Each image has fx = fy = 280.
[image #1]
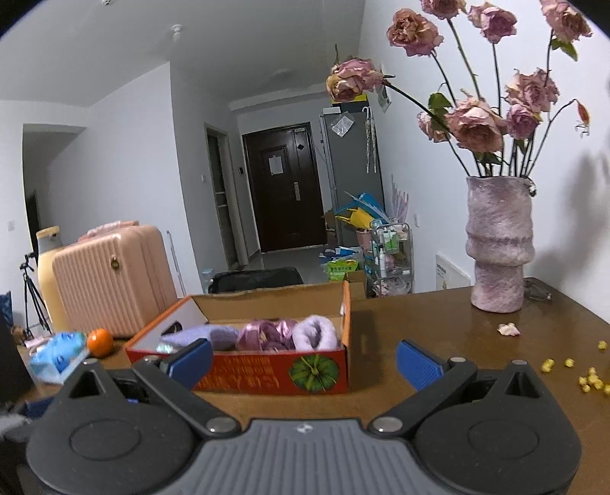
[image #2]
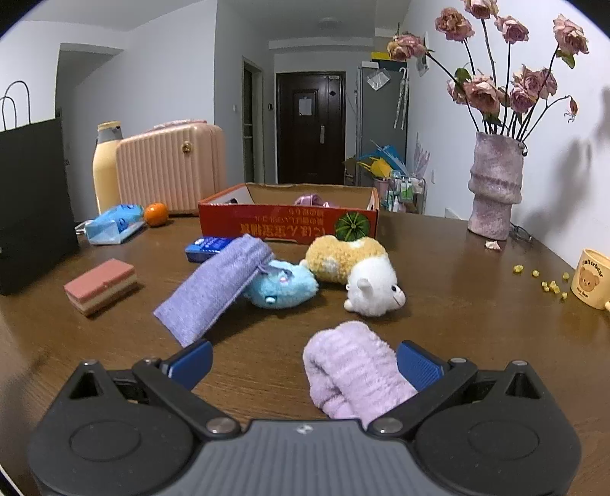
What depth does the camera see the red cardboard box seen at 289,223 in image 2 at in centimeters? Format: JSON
{"answer_cm": 48}

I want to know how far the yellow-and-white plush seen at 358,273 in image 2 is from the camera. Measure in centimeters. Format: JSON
{"answer_cm": 31}

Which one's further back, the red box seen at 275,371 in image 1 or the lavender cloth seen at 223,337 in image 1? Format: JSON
{"answer": "lavender cloth"}

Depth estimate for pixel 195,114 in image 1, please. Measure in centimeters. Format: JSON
{"answer_cm": 283}

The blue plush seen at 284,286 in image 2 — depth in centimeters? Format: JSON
{"answer_cm": 30}

